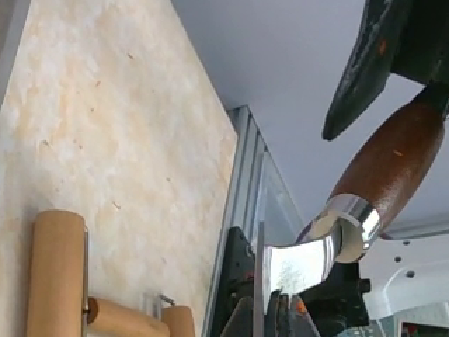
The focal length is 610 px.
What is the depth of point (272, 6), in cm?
72.8
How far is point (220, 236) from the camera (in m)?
0.67
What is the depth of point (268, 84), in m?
0.81
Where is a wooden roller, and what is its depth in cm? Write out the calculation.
Pixel: (58, 230)
Edge pixels: (29, 299), (85, 302)
Size in pixels = sqrt((85 - 29)^2 + (302 - 299)^2) = 56 px
Actual size ≈ 3.2 cm
Distance from the camera = focal length * actual size / size in pixels = 610 * 3.2 / 56 = 34.9 cm
